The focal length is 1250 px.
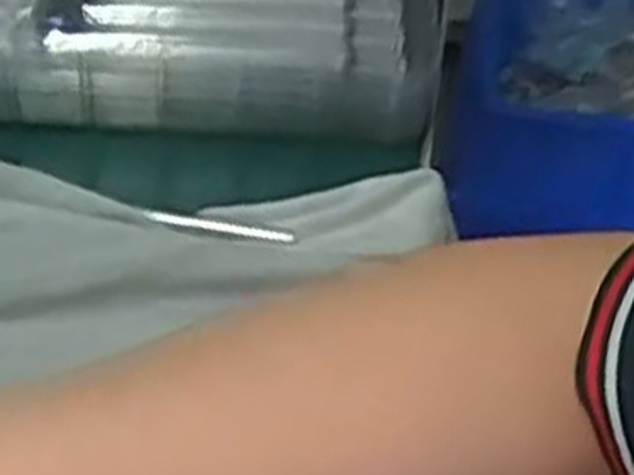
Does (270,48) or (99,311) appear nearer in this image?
(99,311)

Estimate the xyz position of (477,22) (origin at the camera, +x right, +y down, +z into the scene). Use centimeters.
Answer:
(16.3, -22.0, 130.4)

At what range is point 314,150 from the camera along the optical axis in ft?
1.50

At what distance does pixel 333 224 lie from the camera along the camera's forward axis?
428 millimetres

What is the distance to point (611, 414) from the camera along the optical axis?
12.30 inches

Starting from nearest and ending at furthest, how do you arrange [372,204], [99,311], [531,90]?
[99,311], [372,204], [531,90]

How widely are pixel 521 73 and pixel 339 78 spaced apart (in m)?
0.92

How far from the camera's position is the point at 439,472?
0.33 meters

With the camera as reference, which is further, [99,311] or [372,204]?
[372,204]

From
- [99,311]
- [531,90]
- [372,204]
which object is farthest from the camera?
[531,90]

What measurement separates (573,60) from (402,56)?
0.92 m

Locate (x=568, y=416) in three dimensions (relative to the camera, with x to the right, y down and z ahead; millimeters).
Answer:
(64, 45, 326)

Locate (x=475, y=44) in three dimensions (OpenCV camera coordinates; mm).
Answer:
(163, -199, 1318)

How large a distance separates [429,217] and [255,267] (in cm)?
7.6

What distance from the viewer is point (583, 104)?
129.9 cm

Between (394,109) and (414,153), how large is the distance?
0.060ft

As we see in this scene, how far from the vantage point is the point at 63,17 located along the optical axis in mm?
457

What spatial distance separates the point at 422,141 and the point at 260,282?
11.1 centimetres

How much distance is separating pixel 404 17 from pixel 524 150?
82.5cm

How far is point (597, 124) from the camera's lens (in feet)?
4.04

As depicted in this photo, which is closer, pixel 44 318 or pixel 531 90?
pixel 44 318

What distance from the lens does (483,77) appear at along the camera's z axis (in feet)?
4.45

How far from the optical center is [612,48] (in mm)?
1370
